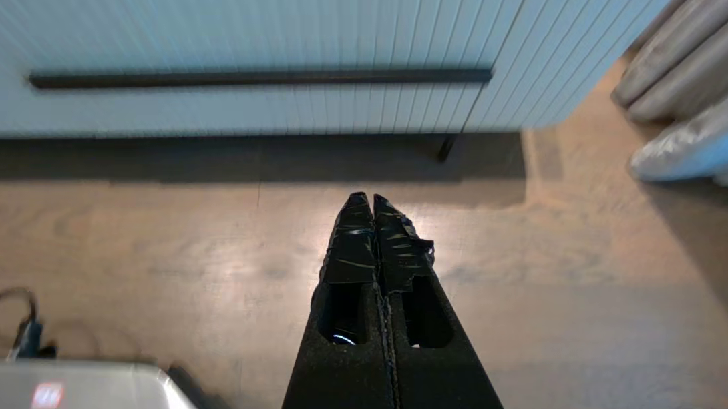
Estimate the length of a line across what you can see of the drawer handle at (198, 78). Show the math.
Real span ≈ 59.0 cm
Opposite edges: (28, 81), (492, 74)
Span in pixels = sqrt((492 - 28)^2 + (81 - 74)^2) = 464 px
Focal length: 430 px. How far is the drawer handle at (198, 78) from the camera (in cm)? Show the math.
Depth = focal length * real span / span in pixels = 430 * 59.0 / 464 = 54.7 cm
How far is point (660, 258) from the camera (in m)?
0.722
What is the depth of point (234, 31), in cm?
48.2
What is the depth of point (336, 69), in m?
0.542
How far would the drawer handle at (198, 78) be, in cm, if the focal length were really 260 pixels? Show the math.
Depth = focal length * real span / span in pixels = 260 * 59.0 / 464 = 33.1 cm
